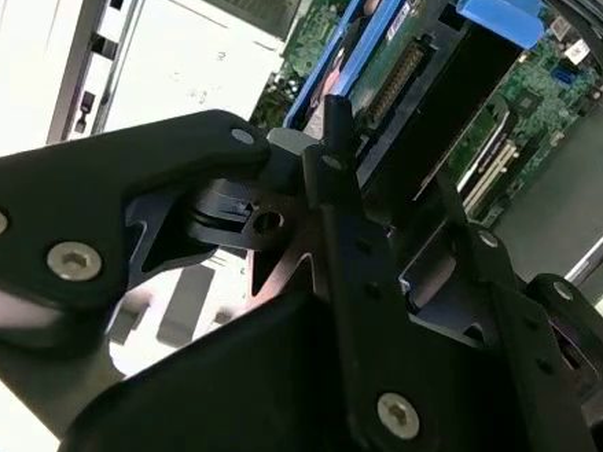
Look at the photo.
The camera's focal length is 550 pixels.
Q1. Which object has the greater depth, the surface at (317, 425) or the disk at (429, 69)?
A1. The disk at (429, 69)

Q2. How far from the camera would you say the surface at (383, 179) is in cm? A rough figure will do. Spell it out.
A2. Fourteen centimetres

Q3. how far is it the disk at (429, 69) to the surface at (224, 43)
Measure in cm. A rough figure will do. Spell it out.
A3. Nineteen centimetres

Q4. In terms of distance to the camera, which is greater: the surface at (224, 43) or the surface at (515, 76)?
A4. The surface at (515, 76)

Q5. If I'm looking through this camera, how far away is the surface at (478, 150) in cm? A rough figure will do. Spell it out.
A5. Forty centimetres

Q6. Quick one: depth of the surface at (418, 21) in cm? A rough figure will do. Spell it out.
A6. Thirteen centimetres

